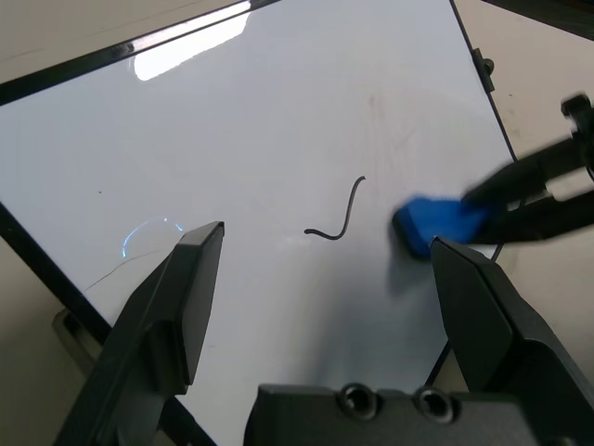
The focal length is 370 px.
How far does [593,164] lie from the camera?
0.175 metres

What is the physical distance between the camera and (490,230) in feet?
0.655

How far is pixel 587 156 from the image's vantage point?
0.176m

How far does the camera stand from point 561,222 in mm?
173

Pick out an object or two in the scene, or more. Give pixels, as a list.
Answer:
- eraser [436,220]
